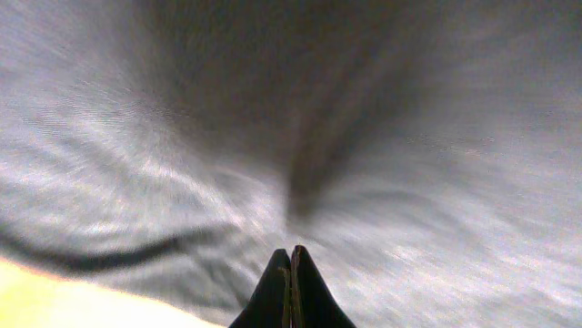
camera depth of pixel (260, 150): 100 millimetres.
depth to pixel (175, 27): 77 millimetres.
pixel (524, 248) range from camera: 126 millimetres.
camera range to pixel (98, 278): 154 millimetres.
